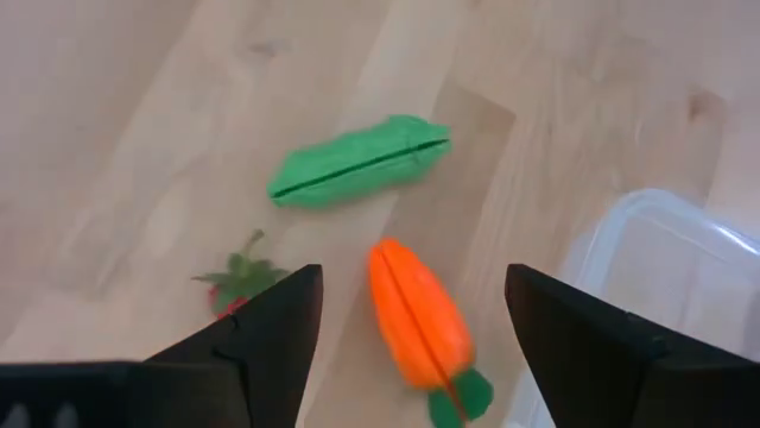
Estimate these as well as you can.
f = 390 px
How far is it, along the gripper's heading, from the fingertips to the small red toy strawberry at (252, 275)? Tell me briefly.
6.4 cm more.
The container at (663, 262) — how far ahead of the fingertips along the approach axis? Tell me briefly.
About 11.3 cm along the axis.
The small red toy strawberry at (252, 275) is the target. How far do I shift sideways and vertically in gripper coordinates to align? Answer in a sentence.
You'd move 7.2 cm left and 3.2 cm down.
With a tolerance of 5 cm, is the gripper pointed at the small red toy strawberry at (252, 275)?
Nope
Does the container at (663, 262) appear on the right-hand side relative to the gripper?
Yep
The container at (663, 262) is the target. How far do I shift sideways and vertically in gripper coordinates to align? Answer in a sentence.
Move 16.0 cm right and 4.9 cm down.
